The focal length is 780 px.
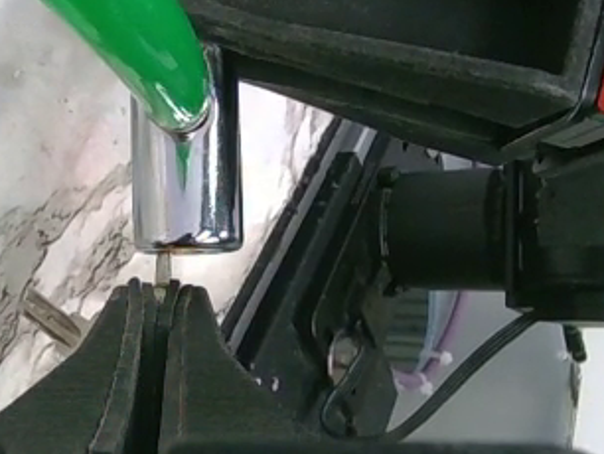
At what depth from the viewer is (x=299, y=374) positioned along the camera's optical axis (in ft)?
1.15

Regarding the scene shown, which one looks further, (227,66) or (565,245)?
(565,245)

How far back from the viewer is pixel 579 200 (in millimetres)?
343

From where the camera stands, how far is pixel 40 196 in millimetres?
212

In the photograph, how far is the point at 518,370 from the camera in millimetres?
698

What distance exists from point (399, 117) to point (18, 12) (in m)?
0.11

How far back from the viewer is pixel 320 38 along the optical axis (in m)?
0.14

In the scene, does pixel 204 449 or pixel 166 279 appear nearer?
pixel 204 449

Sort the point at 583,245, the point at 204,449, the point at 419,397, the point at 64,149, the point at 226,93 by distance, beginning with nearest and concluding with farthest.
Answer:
the point at 204,449 < the point at 226,93 < the point at 64,149 < the point at 583,245 < the point at 419,397

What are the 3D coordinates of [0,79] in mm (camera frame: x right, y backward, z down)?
(-81, -199, -40)

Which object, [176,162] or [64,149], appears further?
[64,149]

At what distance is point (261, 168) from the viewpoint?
1.062ft

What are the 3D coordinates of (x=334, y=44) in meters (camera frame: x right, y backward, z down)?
(0.006, -0.139, -0.033)

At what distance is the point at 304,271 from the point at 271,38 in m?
0.22

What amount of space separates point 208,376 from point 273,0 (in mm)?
78

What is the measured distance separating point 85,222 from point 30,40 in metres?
0.06

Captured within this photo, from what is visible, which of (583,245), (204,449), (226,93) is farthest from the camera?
(583,245)

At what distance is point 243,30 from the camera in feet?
0.47

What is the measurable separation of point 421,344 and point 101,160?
0.937 feet

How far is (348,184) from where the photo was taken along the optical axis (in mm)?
397

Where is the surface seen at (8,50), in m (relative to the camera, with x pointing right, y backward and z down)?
(-0.080, -0.202, -0.048)

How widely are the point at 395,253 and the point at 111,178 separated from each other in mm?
195

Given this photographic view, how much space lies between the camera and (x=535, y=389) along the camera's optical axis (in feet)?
2.48
